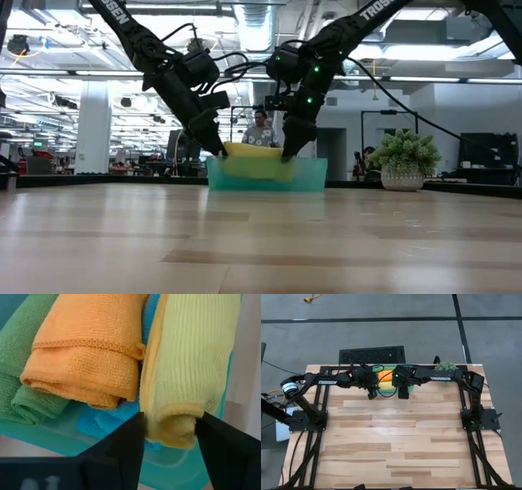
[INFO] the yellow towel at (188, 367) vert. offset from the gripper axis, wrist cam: up: 3.1 centimetres
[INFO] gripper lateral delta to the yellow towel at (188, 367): right: 0.9 centimetres
